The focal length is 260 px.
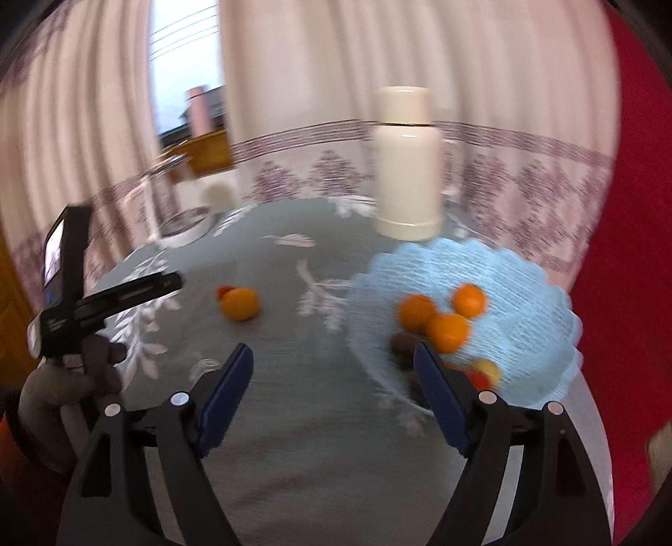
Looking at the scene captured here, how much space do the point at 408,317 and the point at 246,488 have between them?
7.91 inches

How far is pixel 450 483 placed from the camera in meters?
0.119

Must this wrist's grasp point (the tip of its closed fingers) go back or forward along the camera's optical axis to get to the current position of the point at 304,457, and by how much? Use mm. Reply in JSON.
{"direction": "forward", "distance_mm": 26}

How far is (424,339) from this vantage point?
0.213 m

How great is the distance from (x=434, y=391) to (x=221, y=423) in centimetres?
7.5

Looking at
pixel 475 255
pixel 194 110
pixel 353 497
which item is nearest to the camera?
pixel 353 497

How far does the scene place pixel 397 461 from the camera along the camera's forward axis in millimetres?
145

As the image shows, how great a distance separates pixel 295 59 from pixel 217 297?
55.6 cm

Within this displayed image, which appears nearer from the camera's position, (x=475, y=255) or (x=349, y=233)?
(x=475, y=255)

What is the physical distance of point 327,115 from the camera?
1.716 feet

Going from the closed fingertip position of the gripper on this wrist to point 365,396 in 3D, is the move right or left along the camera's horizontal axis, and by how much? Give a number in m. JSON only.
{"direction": "right", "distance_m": 0.025}

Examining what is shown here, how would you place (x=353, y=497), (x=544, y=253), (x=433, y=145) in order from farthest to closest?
(x=544, y=253) > (x=433, y=145) > (x=353, y=497)

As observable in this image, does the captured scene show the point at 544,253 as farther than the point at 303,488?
Yes

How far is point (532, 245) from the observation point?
61.5 centimetres

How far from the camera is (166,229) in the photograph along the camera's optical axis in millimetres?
498

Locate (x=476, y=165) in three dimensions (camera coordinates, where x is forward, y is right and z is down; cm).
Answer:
(50.6, 34.0, -26.4)

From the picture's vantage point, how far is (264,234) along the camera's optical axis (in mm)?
466

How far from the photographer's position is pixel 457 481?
0.119m

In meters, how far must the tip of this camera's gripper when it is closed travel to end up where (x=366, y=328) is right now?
0.092

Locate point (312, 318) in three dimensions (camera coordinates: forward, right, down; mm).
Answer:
(280, -23, 45)

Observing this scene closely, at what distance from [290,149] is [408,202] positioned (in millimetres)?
371

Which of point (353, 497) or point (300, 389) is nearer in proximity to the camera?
point (353, 497)

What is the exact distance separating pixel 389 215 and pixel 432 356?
13.31 inches

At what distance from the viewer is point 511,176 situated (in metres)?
0.571

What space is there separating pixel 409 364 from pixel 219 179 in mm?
713

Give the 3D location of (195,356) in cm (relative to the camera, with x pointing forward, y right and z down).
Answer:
(24.6, -15.3, 8.8)

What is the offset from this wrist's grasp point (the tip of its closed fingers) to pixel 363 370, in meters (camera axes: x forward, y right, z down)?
(0.089, 0.025, 0.046)
